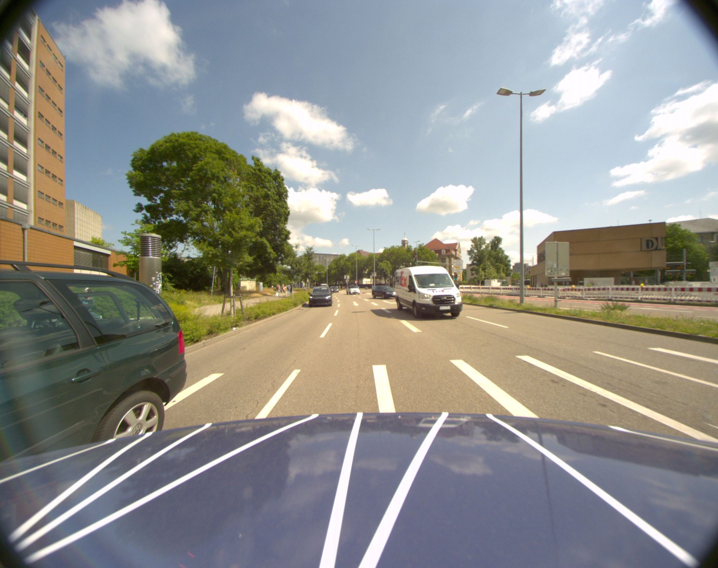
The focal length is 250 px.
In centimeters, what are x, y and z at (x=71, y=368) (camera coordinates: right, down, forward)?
(-217, 61, 189)

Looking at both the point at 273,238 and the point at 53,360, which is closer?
the point at 53,360

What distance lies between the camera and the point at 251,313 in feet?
40.0

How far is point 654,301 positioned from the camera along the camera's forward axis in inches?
711

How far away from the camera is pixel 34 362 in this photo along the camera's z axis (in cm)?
178

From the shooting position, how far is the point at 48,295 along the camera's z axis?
6.61 ft

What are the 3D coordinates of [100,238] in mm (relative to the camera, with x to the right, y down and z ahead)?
(-50827, -9406, 49265)

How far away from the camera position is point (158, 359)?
8.32ft

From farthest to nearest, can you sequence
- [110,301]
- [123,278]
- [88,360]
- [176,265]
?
[176,265] > [123,278] > [110,301] > [88,360]

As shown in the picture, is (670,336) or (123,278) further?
(123,278)

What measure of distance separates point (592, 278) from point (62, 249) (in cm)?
4875

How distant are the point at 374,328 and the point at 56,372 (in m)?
8.37

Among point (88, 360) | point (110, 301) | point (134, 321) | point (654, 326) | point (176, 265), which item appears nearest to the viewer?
point (88, 360)

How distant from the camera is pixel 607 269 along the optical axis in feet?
92.7

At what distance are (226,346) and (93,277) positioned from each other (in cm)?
2370

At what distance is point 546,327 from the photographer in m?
8.69

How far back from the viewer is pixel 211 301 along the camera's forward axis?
66.1 ft

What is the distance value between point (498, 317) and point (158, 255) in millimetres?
17911

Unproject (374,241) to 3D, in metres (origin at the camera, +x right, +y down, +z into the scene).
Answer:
(2.79, -8.80, 48.63)

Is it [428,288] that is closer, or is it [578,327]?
[578,327]

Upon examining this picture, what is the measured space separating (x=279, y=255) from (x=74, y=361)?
33811 millimetres

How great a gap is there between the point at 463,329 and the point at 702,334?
5.72 metres

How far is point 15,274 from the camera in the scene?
44.9 ft
